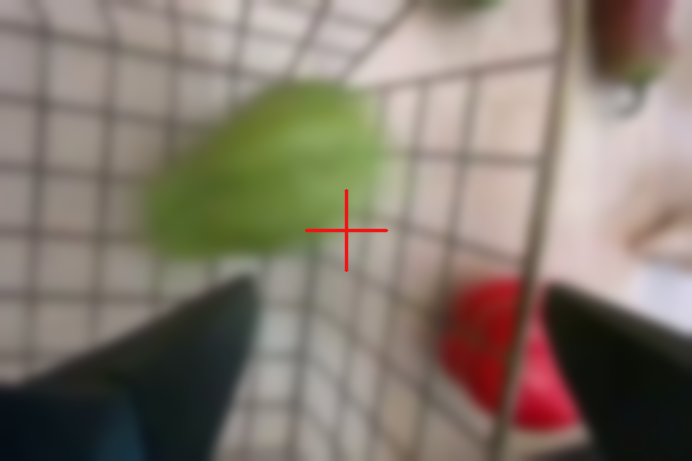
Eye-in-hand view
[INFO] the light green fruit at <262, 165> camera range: 16 cm
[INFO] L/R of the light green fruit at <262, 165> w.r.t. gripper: left
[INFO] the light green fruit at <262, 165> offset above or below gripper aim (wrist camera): up 2 cm
